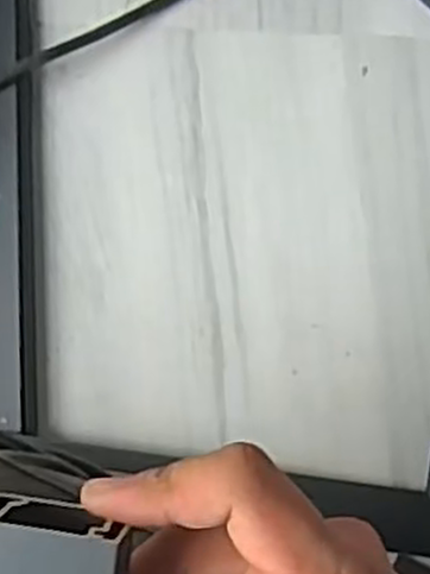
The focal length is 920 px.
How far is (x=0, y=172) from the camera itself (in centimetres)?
77.0

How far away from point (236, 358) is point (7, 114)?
0.265 meters

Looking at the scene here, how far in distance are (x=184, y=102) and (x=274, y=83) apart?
7.6cm

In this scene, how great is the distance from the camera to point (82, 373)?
0.774 metres

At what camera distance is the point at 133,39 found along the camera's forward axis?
800mm

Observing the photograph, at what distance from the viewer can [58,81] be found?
2.614 feet

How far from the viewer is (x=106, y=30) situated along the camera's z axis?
80.1 centimetres

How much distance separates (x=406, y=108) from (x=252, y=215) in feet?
0.516

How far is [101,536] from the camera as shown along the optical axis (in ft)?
0.750

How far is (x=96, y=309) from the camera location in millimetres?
776

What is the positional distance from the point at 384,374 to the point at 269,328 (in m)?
0.103

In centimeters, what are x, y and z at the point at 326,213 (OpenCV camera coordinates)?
(9.4, -6.1, 77.5)

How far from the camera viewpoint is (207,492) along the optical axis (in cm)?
22.9

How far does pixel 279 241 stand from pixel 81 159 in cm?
17.5

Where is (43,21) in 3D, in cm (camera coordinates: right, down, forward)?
(-13.6, -21.3, 80.2)

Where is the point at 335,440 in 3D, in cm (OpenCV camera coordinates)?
(9.9, 12.6, 74.3)

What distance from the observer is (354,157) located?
778mm

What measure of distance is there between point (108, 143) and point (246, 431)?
0.263 m
